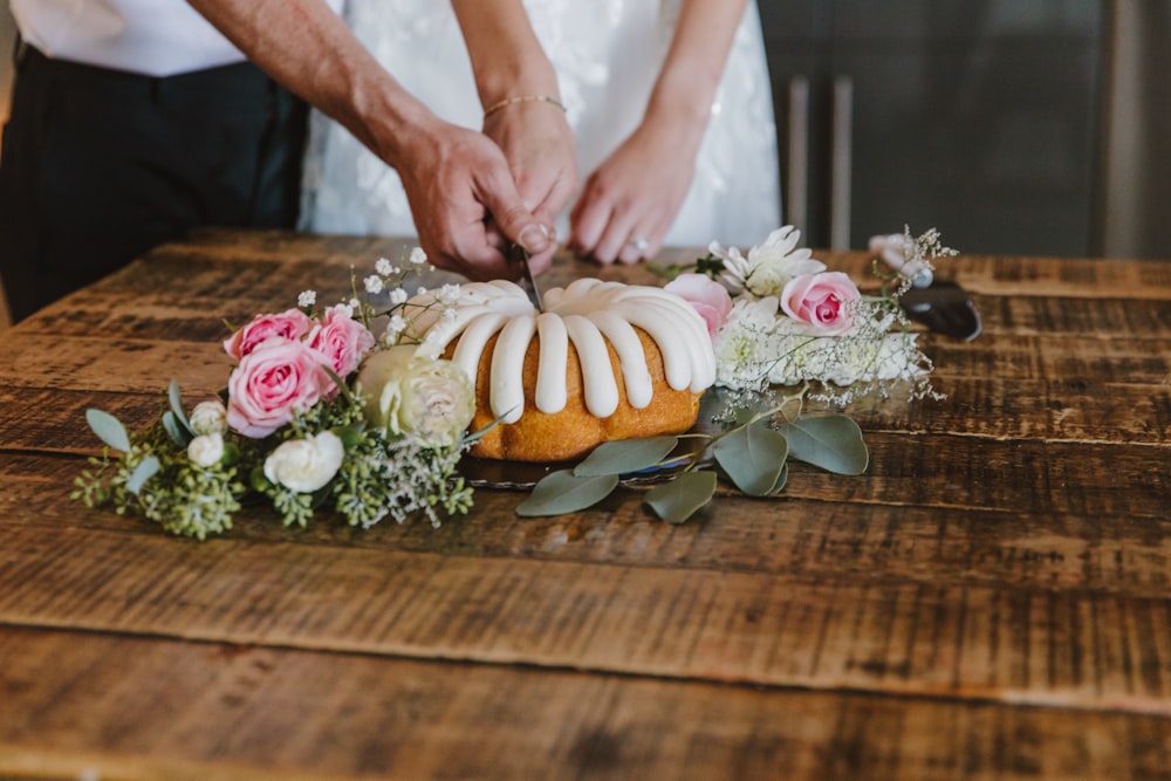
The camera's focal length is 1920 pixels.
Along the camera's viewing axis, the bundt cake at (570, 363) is 127 cm out.
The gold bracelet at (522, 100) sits 179 cm from the camera.
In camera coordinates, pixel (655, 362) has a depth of 129 cm.
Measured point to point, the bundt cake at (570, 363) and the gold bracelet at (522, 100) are 58 cm apart.
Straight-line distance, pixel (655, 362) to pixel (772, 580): 23 cm.
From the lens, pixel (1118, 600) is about 110 cm away.
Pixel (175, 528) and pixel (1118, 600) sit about 57 cm from each other.
